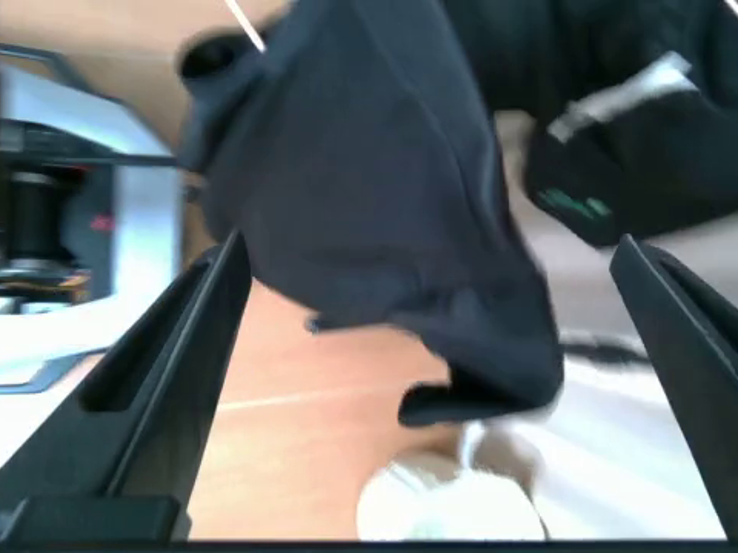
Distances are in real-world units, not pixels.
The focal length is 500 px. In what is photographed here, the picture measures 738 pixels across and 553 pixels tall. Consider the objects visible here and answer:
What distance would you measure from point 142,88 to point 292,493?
100.7cm

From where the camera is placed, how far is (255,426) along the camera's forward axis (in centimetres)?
121.3

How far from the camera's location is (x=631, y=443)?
0.763 meters

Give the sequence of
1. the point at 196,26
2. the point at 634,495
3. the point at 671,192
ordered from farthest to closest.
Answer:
the point at 196,26, the point at 634,495, the point at 671,192

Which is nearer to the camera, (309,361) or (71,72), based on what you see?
(71,72)

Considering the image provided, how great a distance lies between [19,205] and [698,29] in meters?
0.987

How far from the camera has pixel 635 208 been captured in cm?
62.3

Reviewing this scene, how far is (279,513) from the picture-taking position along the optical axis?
48.54 inches

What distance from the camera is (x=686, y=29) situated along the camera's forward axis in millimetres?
386

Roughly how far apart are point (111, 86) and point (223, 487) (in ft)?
3.067

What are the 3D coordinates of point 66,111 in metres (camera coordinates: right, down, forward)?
(-0.501, -0.275, 0.838)

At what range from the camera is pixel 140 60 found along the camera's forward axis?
1.059m

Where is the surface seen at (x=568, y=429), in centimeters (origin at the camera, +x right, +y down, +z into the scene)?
(39.0, 29.9, 93.8)

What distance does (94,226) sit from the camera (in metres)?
0.866

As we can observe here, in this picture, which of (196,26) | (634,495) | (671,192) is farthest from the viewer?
(196,26)

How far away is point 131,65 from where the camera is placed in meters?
1.055

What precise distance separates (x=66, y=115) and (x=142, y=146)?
0.121 m

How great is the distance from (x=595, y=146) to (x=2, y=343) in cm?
95.0

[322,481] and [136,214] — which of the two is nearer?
[136,214]

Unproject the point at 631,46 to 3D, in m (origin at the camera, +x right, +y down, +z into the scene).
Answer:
(0.234, -0.205, 0.424)

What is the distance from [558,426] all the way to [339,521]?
649 millimetres

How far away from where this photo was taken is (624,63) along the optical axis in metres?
0.436
